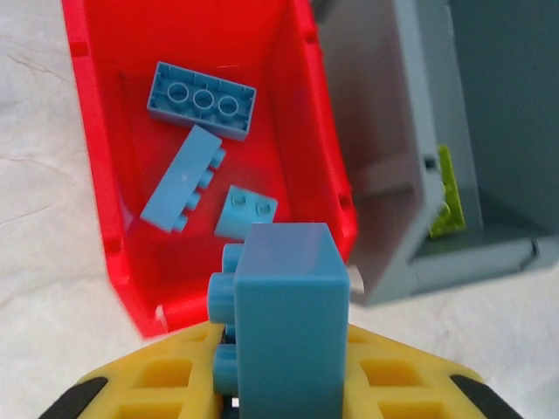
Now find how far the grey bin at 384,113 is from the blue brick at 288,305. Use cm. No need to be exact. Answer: 14 cm
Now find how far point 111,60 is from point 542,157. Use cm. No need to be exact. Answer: 29 cm
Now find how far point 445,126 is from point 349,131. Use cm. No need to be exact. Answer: 13 cm
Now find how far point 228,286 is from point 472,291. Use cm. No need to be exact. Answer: 28 cm
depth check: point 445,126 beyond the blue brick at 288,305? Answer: yes
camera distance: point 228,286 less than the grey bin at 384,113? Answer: yes
